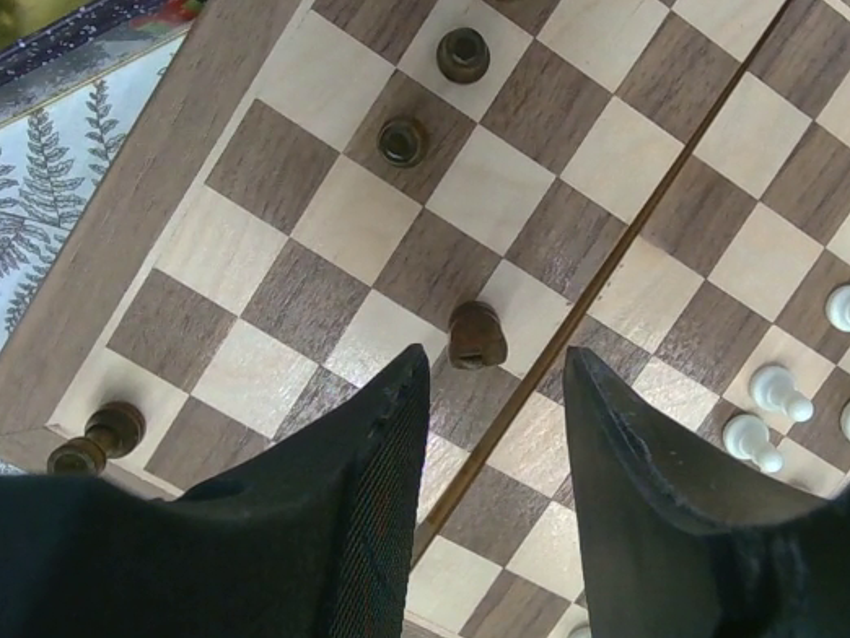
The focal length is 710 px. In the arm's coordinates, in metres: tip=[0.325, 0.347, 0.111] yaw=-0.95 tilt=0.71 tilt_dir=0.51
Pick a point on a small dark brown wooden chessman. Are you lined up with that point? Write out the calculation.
Small dark brown wooden chessman: at (477, 350)
Where the gripper would land if lowered vertically: (479, 297)
Offset right in the picture ≈ -0.003 m
Offset up in the picture ≈ -0.009 m
Picture right, in the arm's axes = (cos(yaw), sin(yaw)) = (cos(-0.95), sin(-0.95)) = (0.582, -0.813)
Picture up, in the arm's axes = (-sin(yaw), cos(yaw)) = (0.813, 0.582)
Move = offset right · picture right + offset up · picture up = -0.003 · (0.582, -0.813) + (-0.009) · (0.813, 0.582) = (-0.009, -0.003) m
Target = tip + move = (0.325, 0.347) + (-0.009, -0.003) = (0.316, 0.344) m
Distance to move = √((-0.009)² + (-0.003)²) = 0.009 m
Lined up (within 0.02 m)? 0.009 < 0.02, so yes
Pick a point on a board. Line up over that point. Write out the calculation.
Board: at (665, 155)
Where the gripper would land if lowered vertically: (479, 297)
Offset right in the picture ≈ 0.059 m
Offset up in the picture ≈ 0.043 m
Picture right, in the arm's axes = (cos(yaw), sin(yaw)) = (cos(-0.95), sin(-0.95)) = (0.582, -0.813)
Picture up, in the arm's axes = (-sin(yaw), cos(yaw)) = (0.813, 0.582)
Move = offset right · picture right + offset up · picture up = 0.059 · (0.582, -0.813) + 0.043 · (0.813, 0.582) = (0.069, -0.023) m
Target = tip + move = (0.325, 0.347) + (0.069, -0.023) = (0.394, 0.324) m
Distance to move = √(0.069² + (-0.023)²) = 0.073 m
Lined up to begin with (within 0.02 m)? 0.073 ≥ 0.02, so no
